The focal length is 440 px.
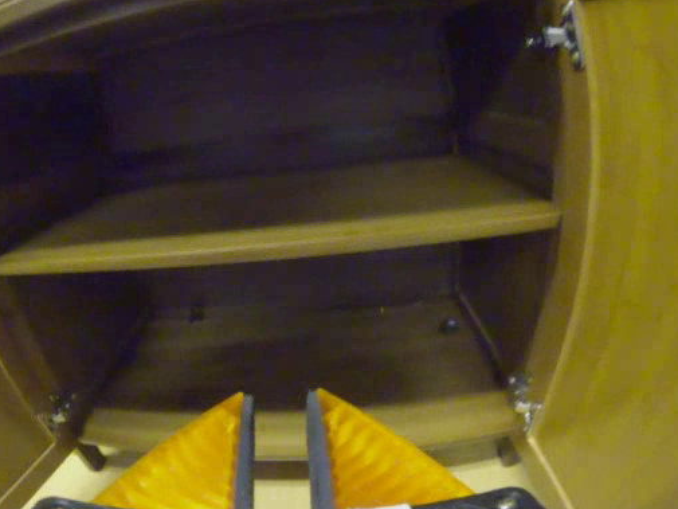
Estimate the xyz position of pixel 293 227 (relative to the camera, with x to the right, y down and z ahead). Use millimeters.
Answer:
(-36, -24, 344)

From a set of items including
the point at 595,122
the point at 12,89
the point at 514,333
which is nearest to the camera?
the point at 595,122

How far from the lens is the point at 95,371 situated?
0.52 m

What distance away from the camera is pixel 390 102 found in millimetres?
564

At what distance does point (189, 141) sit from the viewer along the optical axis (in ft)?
1.87

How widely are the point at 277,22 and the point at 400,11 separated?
16.9 cm

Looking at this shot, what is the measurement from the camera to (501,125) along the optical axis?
1.434ft

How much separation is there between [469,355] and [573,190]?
37.0 centimetres

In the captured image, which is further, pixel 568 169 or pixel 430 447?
pixel 430 447

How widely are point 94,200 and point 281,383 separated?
38.8 centimetres

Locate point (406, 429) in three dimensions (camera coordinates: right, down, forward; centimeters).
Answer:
(8.7, 23.7, 47.8)

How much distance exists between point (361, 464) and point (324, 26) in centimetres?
57.9

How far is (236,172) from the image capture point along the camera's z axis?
589mm

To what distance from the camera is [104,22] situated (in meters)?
0.24

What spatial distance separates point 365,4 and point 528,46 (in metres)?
0.21

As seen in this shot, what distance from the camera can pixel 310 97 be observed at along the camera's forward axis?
21.89 inches

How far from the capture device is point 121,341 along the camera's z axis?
61.1 centimetres

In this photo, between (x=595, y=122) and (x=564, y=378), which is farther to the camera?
(x=564, y=378)

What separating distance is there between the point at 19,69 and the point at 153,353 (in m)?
0.52

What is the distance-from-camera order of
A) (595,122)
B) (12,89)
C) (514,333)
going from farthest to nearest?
1. (514,333)
2. (12,89)
3. (595,122)

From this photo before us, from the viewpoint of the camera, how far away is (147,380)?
0.57 meters

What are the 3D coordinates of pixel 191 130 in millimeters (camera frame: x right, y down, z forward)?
(-207, -199, 564)

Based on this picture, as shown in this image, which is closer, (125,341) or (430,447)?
(430,447)
